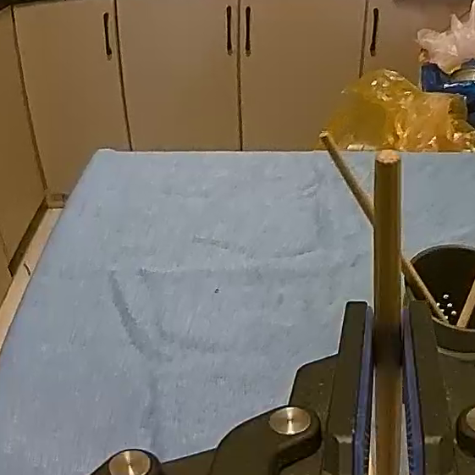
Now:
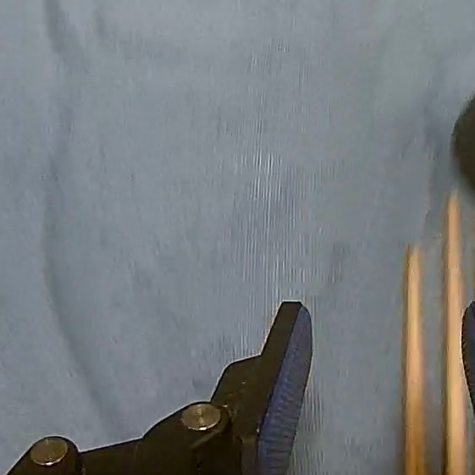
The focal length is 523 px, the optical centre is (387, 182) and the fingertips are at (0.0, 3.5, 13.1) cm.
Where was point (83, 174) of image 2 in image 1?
[170, 418]
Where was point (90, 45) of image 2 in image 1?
[155, 339]
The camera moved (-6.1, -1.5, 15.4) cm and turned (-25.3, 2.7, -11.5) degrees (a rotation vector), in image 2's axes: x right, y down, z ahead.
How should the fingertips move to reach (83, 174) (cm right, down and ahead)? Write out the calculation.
Same point in image 1: (170, 418)
Lens distortion: too large to triangulate
Estimated depth ≈ 18.2 cm
Right of the camera ≈ -12.1 cm
Down from the camera ≈ -0.3 cm
Offset = (right, down, depth) - fingertips = (-12.1, -0.3, 18.2) - (0.0, 3.5, 13.1) = (-12.1, -3.8, 5.1) cm
Between the fingers? no
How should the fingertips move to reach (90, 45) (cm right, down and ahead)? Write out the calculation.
Same point in image 1: (155, 339)
Lens distortion: too large to triangulate
Estimated depth ≈ 21.3 cm
Right of the camera ≈ -14.1 cm
Down from the camera ≈ -6.5 cm
Offset = (right, down, depth) - fingertips = (-14.1, -6.5, 21.3) - (0.0, 3.5, 13.1) = (-14.1, -10.0, 8.2) cm
Between the fingers? no
